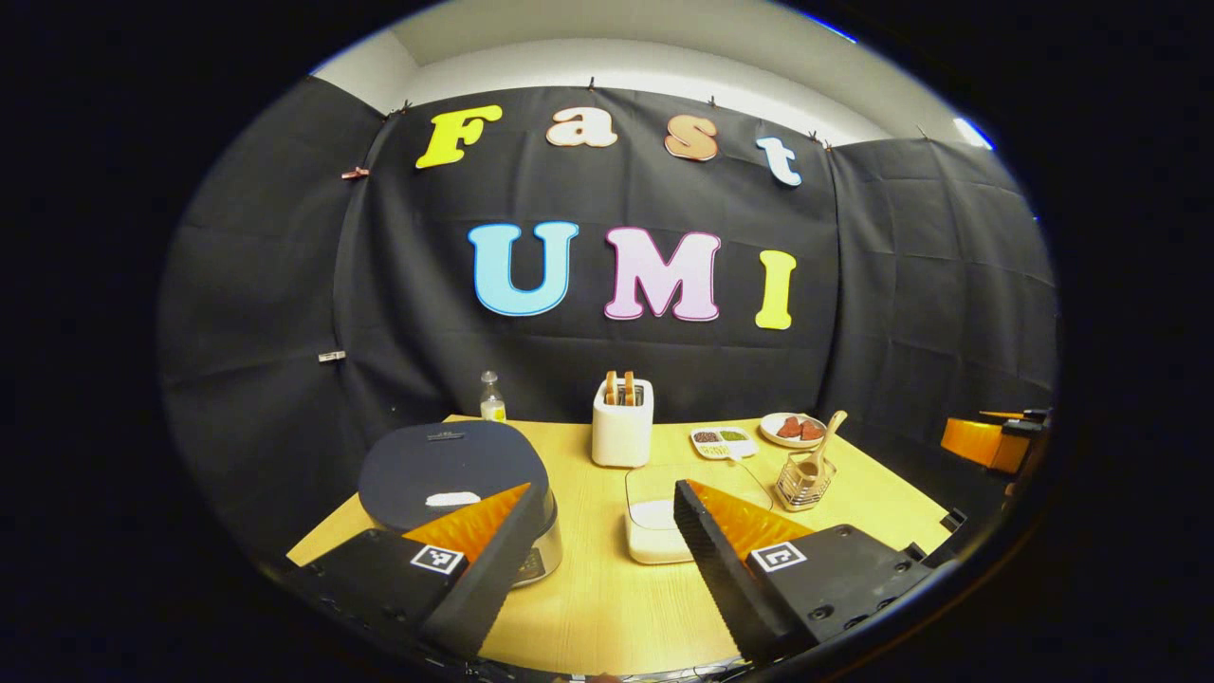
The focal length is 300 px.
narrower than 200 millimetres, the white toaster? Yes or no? Yes.
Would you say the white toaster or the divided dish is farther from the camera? The divided dish.
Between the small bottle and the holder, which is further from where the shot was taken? That would be the small bottle.
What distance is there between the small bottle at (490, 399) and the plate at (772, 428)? Somewhere around 747 millimetres.
